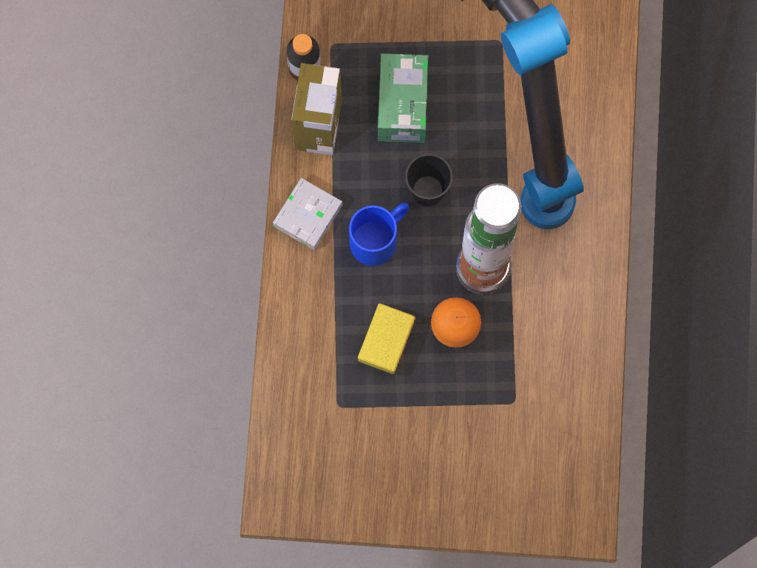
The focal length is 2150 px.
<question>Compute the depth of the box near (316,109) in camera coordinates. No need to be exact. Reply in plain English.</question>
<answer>3.3 m, roughly.</answer>
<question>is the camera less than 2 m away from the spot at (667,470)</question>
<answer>no</answer>
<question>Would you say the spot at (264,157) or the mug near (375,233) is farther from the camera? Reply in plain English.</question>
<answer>The spot at (264,157) is the more distant one.</answer>
